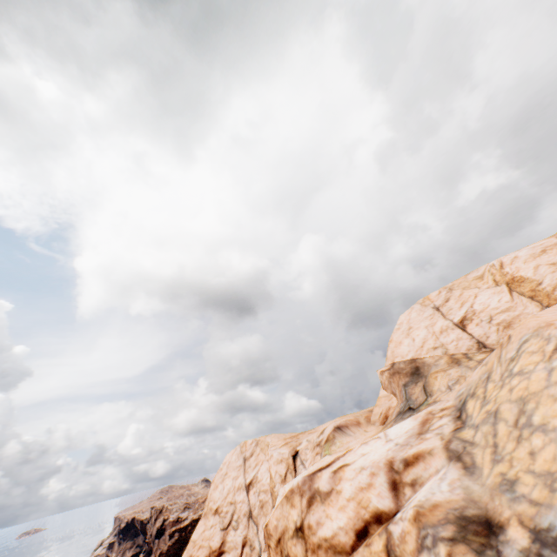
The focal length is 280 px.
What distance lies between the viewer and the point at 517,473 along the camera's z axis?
28.4 ft

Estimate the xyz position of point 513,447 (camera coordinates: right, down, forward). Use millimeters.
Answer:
(7806, 5613, 9234)

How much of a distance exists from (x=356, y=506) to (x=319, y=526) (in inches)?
83.7

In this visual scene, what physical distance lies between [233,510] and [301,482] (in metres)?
37.5

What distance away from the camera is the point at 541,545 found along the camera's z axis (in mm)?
7062

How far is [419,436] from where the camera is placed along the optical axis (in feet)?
42.2

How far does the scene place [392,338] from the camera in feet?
126

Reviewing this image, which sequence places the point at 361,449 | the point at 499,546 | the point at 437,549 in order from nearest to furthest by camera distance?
the point at 499,546
the point at 437,549
the point at 361,449

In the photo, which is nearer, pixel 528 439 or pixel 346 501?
pixel 528 439

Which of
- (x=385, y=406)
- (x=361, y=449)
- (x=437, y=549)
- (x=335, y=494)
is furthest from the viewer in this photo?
(x=385, y=406)

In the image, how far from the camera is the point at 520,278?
26172mm

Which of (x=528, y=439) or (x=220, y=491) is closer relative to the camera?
(x=528, y=439)

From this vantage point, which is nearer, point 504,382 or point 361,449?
point 504,382

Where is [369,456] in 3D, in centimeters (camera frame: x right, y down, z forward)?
(436, 853, 1335)

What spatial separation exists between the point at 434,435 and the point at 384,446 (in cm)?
242

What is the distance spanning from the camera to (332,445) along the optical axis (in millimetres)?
30531

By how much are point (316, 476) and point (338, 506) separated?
1.66m

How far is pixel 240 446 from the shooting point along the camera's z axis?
1977 inches

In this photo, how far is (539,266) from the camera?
24797 millimetres

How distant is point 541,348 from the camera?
10352 mm

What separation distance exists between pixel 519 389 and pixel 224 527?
1912 inches

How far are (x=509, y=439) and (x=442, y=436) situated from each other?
3022 mm

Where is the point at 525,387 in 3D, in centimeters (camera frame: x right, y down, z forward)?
(875, 387, 988)
